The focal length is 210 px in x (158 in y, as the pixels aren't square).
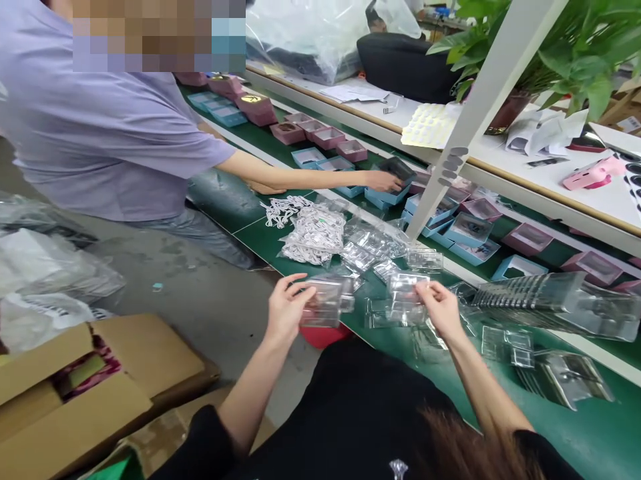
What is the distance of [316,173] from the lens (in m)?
0.598

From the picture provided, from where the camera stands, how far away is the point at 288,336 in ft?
1.133

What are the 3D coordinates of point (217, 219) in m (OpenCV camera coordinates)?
(-0.419, -0.115, 1.053)

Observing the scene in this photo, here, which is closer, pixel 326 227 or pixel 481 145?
pixel 481 145

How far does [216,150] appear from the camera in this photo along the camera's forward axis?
534mm

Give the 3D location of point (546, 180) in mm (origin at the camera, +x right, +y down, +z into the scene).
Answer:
(395, -142, 280)

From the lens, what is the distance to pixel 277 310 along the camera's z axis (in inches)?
14.29

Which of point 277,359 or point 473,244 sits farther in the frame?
point 473,244

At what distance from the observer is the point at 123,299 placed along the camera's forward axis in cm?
193.9

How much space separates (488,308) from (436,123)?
63.5 cm

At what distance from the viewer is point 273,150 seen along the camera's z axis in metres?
1.445

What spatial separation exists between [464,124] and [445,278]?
0.596 metres

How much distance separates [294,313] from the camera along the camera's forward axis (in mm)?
357

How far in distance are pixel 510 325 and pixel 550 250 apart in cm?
49.2

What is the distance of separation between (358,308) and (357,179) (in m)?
0.505

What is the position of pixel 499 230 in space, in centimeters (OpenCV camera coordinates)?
(75.0, -5.2, 72.8)

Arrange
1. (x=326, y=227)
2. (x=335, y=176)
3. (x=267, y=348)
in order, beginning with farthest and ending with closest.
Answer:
(x=326, y=227)
(x=335, y=176)
(x=267, y=348)

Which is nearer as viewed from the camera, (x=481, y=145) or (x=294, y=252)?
(x=481, y=145)

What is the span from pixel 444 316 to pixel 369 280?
412mm

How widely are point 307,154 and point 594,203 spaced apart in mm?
1112

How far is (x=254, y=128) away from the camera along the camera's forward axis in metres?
1.450

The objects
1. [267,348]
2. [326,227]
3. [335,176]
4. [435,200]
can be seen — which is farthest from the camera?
[326,227]

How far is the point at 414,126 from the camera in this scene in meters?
0.415
